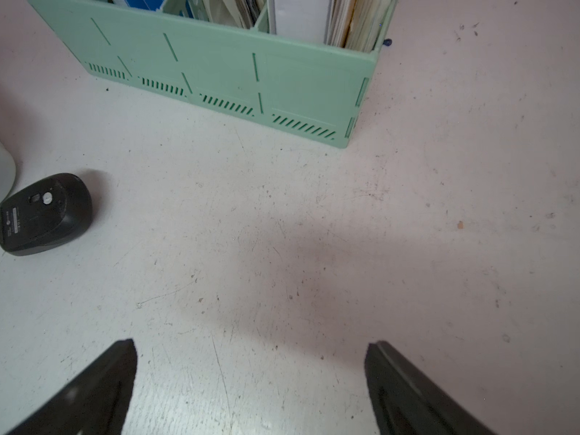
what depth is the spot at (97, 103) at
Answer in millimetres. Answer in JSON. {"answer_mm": 262}
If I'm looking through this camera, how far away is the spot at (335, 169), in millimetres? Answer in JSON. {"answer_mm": 232}
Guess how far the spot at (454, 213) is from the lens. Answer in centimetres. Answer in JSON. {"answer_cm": 21.9}
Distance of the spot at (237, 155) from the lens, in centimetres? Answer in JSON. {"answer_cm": 23.8}
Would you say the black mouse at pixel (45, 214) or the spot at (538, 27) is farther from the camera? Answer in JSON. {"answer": "spot at (538, 27)"}
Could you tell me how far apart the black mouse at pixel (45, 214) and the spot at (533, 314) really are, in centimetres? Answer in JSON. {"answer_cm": 39.3}
